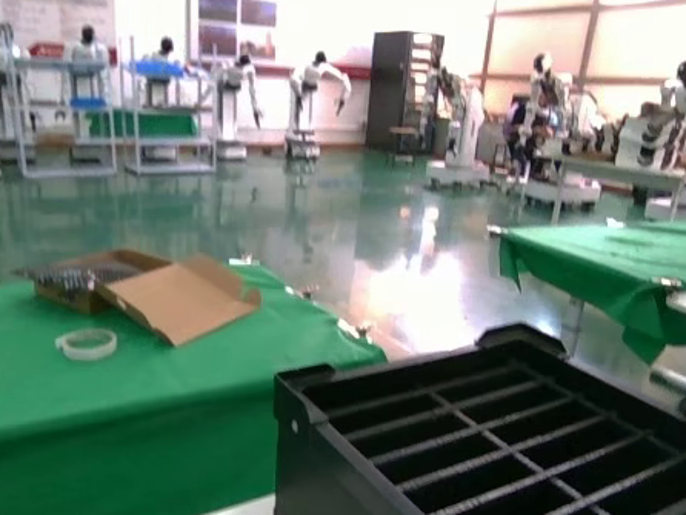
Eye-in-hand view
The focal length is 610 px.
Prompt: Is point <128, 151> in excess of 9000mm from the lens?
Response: no

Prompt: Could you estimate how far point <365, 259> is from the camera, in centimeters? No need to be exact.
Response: 406cm

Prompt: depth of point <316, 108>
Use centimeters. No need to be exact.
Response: 838cm

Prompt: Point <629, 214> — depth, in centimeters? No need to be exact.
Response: 602cm

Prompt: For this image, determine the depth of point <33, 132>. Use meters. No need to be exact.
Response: 6.28m

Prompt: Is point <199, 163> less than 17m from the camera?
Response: yes

